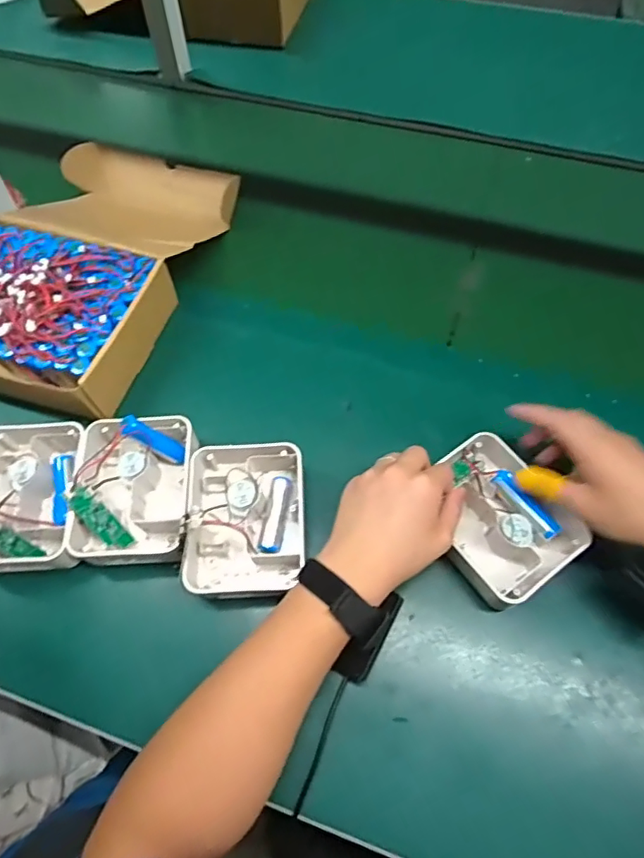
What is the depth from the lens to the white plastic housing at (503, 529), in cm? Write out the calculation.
Edge pixels: (443, 457), (548, 582)
Physical size across the view ≈ 14.1 cm
Size in pixels = √((548 − 443)² + (582 − 457)²) = 163 px
Focal length ≈ 520 px
Distance = focal length × physical size ÷ size in pixels = 520 × 14.1 ÷ 163 = 45.0 cm
